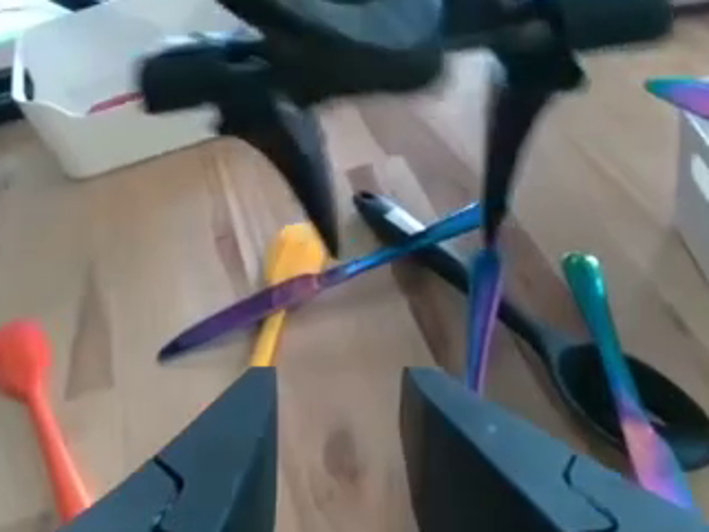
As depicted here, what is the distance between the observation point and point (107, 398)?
410 mm

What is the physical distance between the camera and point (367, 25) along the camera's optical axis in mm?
188

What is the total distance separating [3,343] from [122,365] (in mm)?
88

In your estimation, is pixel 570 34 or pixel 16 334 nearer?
pixel 570 34

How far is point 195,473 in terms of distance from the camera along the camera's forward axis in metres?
0.068

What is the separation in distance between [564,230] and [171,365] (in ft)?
0.840

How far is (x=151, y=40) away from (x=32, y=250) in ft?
0.742

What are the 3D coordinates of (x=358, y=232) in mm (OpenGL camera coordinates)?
(2, 22, -482)

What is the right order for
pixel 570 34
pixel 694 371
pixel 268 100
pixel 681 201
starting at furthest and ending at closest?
pixel 681 201
pixel 694 371
pixel 268 100
pixel 570 34

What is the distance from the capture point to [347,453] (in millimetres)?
368

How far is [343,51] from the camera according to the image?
0.192 metres

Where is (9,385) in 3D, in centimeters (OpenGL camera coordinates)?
(-21.3, -7.4, -41.9)

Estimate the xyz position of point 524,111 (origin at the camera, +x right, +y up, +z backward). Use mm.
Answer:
(59, 54, -257)

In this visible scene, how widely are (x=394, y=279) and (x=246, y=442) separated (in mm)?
373

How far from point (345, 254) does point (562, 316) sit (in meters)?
0.139

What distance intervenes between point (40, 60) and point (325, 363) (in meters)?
0.393

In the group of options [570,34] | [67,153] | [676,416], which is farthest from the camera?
[67,153]

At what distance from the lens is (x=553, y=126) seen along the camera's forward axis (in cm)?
53.1

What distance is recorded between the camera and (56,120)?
52.1 centimetres

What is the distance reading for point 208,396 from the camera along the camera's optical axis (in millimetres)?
403

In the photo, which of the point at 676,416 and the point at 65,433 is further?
the point at 65,433

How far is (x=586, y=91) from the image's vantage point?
554mm

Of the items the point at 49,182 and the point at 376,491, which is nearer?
the point at 376,491
